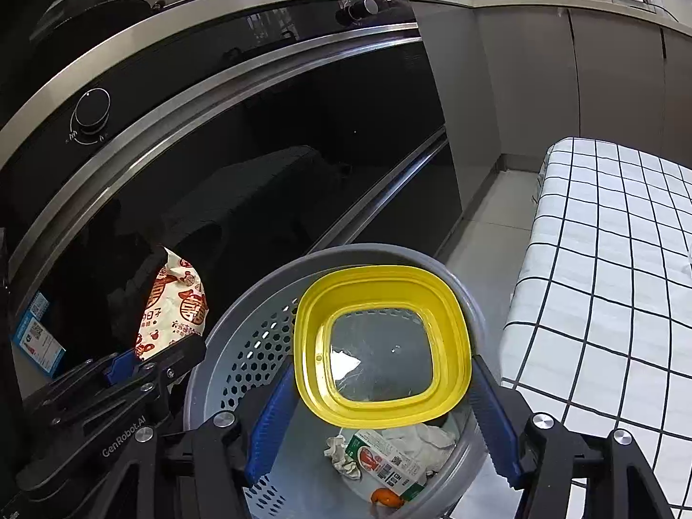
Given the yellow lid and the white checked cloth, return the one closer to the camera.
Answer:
the yellow lid
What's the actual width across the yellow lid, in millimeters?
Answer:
72 mm
